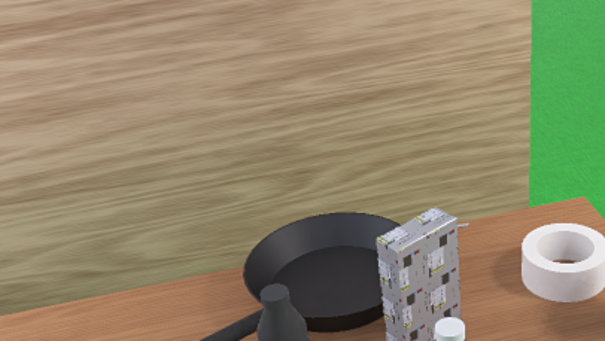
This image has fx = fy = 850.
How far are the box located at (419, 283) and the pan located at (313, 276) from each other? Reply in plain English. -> Measured in 3D, the distance from the box located at (419, 283) to the pan located at (313, 276) is 26.0cm.
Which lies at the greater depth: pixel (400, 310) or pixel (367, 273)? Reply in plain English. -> Of the pair pixel (400, 310) and pixel (367, 273), the one farther out is pixel (367, 273).
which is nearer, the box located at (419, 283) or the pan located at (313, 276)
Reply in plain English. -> From the camera's viewpoint, the closer of the box located at (419, 283) and the pan located at (313, 276) is the box.
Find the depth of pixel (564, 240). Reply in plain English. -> Relative to the camera, pixel (564, 240) sits at a depth of 113.0cm.
